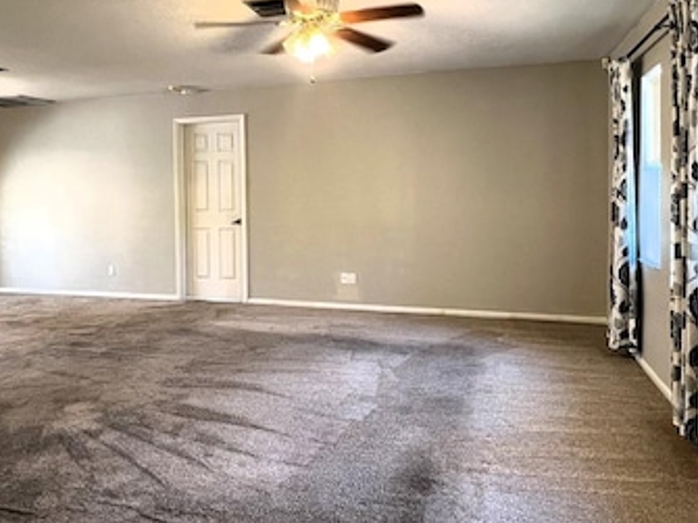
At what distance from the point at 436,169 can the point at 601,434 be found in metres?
3.50

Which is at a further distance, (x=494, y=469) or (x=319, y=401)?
(x=319, y=401)

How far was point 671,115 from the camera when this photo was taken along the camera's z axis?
3.35m

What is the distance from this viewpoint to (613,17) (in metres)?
4.13

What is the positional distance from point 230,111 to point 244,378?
12.0 ft

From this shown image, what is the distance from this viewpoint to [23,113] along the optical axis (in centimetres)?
759

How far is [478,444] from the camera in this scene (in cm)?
311

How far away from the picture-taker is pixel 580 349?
16.0 feet

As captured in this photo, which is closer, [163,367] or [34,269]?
[163,367]

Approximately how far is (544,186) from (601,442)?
3.26 meters

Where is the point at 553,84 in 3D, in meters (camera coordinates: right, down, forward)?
(1.94, -1.70, 5.72)

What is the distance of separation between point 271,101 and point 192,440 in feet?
14.3

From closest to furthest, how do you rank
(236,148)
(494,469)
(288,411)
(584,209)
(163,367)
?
(494,469)
(288,411)
(163,367)
(584,209)
(236,148)

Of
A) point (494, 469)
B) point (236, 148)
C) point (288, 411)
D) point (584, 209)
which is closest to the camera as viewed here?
point (494, 469)

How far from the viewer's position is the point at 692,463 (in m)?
2.85

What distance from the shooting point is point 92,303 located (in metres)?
7.14

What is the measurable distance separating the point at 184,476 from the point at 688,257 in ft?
8.18

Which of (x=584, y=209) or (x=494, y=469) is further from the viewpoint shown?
(x=584, y=209)

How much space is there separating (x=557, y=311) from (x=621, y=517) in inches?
146

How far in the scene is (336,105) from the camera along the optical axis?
6405 mm

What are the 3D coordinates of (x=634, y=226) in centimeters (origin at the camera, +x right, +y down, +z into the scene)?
(211, -28, 457)

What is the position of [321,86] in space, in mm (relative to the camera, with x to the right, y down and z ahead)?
(-291, -1893, 6422)

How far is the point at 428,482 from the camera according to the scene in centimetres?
272
